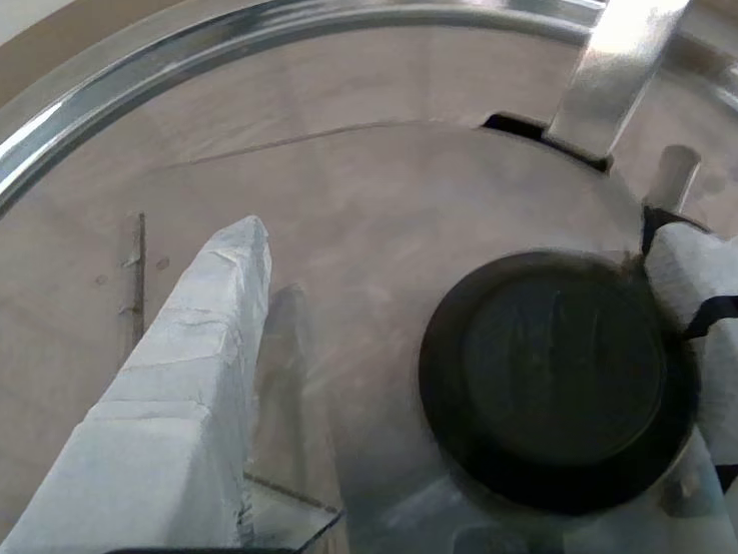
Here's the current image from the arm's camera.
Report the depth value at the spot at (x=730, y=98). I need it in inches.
The camera is 5.4 inches from the spot at (x=730, y=98).
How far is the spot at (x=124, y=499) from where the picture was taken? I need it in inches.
2.7 inches or so.
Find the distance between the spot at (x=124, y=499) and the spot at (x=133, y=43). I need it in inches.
~4.8 inches
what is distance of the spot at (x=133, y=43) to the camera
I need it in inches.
Approximately 6.1 inches.
